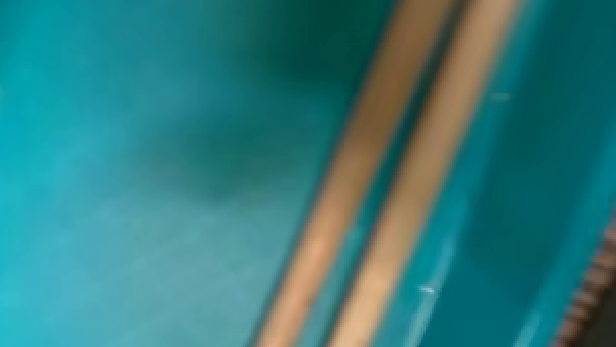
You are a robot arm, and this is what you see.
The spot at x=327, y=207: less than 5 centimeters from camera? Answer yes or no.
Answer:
No.
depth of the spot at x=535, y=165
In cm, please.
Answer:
11 centimeters.
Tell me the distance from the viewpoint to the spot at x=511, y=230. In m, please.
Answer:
0.11 meters.
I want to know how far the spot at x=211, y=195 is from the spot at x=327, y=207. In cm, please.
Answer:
2 centimeters.
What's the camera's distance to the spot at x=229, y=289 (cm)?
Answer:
13 centimeters.
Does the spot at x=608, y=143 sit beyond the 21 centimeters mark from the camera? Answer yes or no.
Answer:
No.
